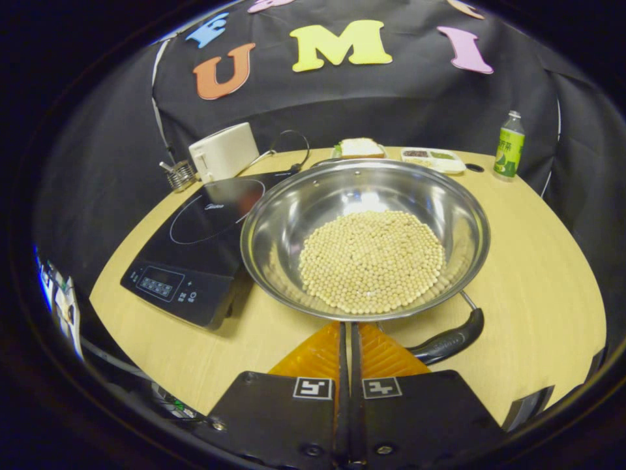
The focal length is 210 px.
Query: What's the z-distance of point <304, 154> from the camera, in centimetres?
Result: 65.5
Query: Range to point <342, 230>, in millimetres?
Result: 275
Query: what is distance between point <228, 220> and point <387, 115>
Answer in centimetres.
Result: 67.4
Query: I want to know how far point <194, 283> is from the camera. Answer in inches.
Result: 8.6
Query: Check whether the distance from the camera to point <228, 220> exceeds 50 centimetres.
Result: No
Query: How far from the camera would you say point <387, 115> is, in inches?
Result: 24.0
